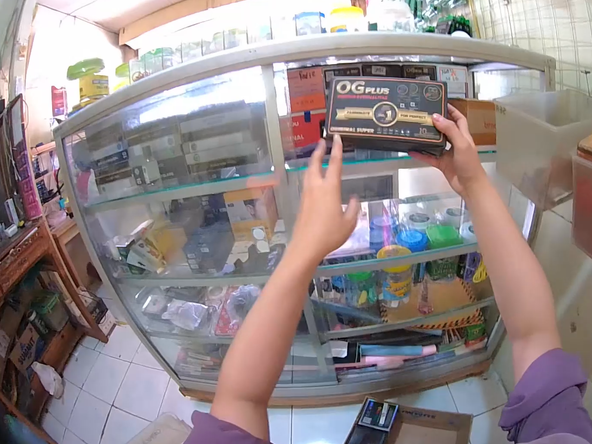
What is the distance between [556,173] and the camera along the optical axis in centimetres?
22.1

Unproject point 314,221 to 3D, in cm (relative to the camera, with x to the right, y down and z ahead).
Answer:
(2.2, 0.0, 30.0)

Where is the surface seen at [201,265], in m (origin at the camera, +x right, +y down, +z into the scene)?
(-0.233, 0.105, 0.610)

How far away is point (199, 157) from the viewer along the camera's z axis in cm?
56.1

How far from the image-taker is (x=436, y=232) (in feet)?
2.368

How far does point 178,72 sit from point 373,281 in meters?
0.693

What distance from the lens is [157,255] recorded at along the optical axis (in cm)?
65.0

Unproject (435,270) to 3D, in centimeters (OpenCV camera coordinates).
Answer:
(41.3, 15.4, 70.6)

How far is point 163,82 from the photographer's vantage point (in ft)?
1.290

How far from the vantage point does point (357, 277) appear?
2.359ft

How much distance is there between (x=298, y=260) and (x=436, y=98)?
0.277 metres

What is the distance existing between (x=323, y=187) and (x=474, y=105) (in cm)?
40.3

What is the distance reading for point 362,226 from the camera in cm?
78.8

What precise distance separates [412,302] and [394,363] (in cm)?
24.8

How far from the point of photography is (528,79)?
1.341 feet

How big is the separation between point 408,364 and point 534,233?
0.555 metres

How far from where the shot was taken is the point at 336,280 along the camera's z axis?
0.796 metres
